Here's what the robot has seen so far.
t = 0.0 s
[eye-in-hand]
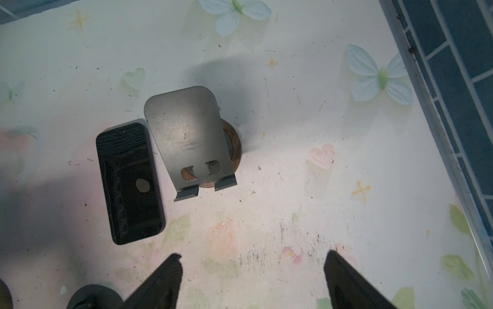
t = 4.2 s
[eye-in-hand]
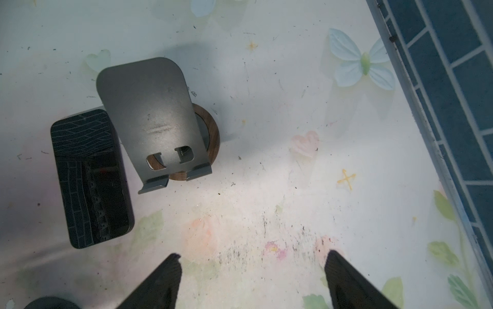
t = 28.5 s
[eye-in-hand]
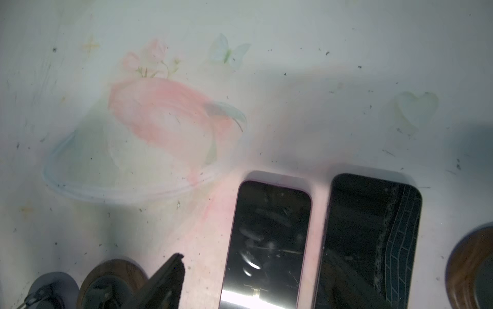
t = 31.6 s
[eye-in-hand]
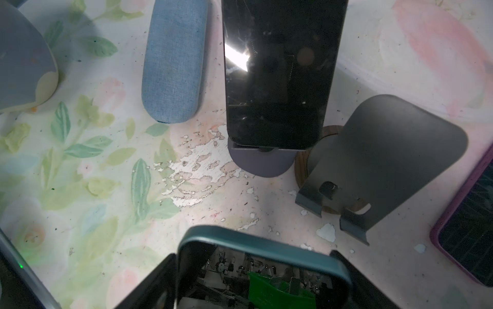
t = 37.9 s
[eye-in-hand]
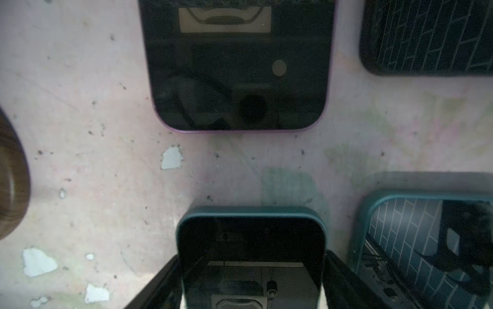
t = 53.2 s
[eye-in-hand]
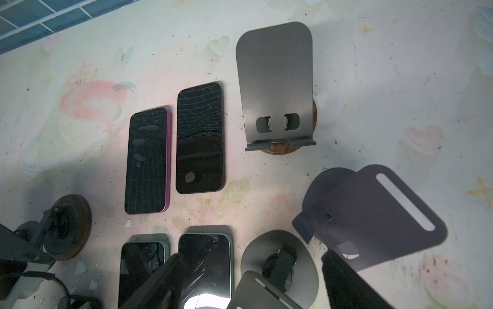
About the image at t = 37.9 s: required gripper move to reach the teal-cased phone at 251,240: right 0.1 cm / up 2.0 cm / back 0.4 cm
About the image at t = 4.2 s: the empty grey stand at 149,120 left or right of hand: left
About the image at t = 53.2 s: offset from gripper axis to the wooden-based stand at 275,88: right 2.6 cm / up 7.1 cm
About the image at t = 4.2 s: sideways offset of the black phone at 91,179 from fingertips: left 19.2 cm
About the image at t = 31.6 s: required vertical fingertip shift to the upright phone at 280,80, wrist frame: up 8.1 cm
